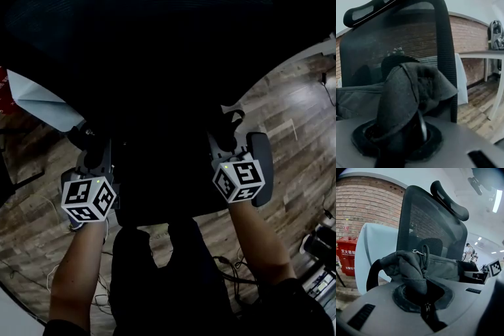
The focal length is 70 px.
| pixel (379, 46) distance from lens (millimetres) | 171 |
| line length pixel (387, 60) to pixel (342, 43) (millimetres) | 317 |
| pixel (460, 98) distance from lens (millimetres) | 472 |
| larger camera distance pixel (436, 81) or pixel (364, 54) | pixel (364, 54) |
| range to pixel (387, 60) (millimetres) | 173 |
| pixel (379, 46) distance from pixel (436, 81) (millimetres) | 195 |
